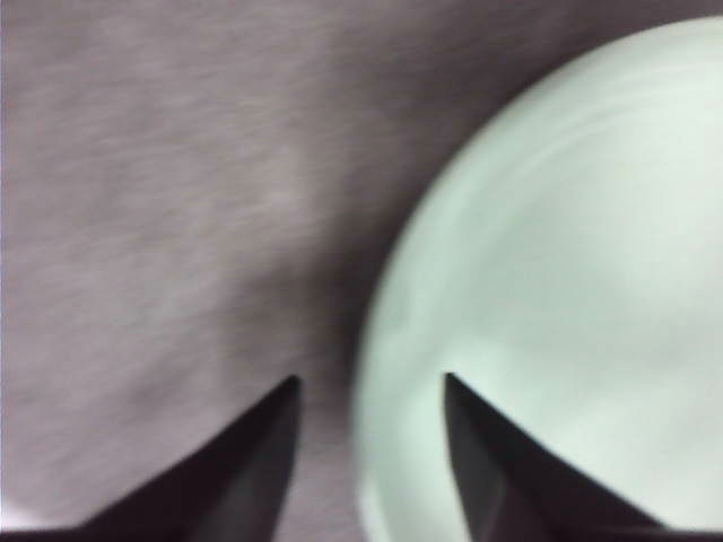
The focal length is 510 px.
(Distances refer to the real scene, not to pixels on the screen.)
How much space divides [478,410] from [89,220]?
0.102 m

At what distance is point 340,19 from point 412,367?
91 millimetres

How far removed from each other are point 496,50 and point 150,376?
0.126 meters

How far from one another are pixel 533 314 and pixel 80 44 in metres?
0.134

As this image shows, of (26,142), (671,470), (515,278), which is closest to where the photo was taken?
(26,142)

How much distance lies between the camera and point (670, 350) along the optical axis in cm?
15.9

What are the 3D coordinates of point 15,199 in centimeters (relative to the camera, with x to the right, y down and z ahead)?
(-8.5, -1.7, 12.2)

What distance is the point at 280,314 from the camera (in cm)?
13.9

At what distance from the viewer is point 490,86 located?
0.138 m

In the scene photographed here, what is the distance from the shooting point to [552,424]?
0.501ft

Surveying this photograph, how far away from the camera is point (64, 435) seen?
0.444ft

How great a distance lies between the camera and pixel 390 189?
0.138 m

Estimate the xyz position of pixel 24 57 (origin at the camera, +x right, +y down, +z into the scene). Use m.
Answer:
(-0.079, -0.049, 0.117)

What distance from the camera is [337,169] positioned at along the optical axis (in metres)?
0.135

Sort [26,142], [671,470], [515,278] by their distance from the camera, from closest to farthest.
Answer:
[26,142]
[515,278]
[671,470]

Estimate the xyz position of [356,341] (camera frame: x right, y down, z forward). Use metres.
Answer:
(-0.004, 0.020, 0.145)

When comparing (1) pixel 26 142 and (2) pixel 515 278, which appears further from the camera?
(2) pixel 515 278

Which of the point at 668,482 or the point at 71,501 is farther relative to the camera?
the point at 668,482

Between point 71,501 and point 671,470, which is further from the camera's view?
point 671,470

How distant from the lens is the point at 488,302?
142mm

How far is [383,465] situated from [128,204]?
9.2 centimetres

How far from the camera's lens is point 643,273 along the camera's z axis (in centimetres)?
15.3
